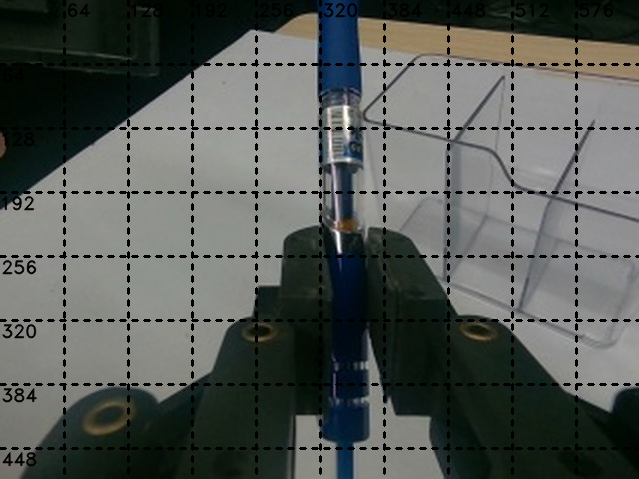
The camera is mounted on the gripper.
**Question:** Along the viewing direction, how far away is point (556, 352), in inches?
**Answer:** 8.3

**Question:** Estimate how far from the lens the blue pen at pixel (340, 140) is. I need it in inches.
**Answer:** 3.6

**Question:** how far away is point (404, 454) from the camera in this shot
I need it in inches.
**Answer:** 7.7

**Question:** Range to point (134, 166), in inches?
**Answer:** 15.3

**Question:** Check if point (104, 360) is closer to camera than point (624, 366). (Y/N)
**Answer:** N

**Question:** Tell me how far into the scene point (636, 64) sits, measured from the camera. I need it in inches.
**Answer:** 14.5

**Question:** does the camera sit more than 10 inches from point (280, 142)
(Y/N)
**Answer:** Y

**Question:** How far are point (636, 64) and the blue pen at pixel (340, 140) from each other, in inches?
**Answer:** 15.8

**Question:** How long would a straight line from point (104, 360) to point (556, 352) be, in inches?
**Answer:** 9.8

